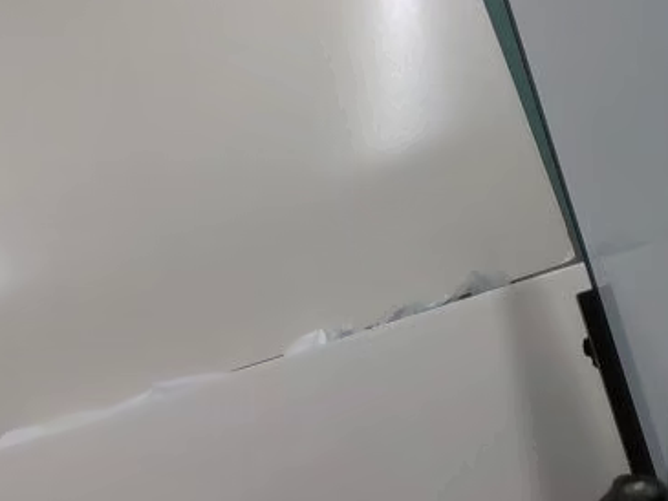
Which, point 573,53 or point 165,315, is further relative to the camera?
point 165,315

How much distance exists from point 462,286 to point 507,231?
83 millimetres

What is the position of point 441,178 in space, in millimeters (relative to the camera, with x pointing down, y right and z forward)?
(-85, 126, 1293)

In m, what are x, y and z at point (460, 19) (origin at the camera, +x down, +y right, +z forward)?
(-0.283, 0.154, 1.345)

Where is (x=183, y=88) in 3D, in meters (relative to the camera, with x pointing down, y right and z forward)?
(-0.199, -0.183, 1.391)

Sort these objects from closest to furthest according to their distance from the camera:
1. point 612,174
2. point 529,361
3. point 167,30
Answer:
point 612,174
point 529,361
point 167,30

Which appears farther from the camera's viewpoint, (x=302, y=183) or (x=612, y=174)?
(x=302, y=183)

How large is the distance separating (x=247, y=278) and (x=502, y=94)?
37.2 centimetres

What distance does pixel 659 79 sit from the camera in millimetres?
594

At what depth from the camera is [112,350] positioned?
1320 millimetres

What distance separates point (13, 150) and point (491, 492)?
73.9 centimetres

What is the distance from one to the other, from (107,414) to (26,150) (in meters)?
0.399

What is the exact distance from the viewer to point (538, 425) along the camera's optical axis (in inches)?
41.52

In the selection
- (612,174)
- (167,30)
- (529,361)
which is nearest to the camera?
(612,174)

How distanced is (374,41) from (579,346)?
497 millimetres

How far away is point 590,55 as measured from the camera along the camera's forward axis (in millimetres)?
736

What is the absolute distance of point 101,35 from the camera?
143.2 cm

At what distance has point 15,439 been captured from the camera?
4.315ft

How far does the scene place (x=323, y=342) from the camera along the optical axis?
1.241m

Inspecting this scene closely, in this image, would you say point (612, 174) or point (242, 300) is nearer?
point (612, 174)

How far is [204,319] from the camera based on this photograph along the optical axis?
4.288ft

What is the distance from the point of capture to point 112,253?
53.20 inches
